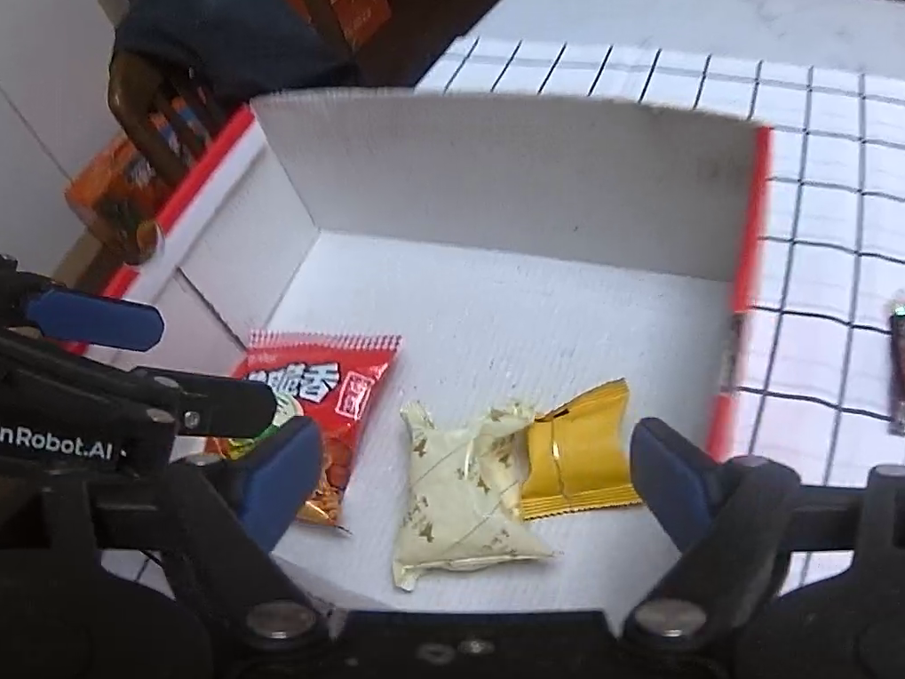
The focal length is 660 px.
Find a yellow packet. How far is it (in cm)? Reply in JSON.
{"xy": [578, 461], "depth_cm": 26.9}
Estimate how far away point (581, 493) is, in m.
0.268
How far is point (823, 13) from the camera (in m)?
0.449
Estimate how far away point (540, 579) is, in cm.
25.8
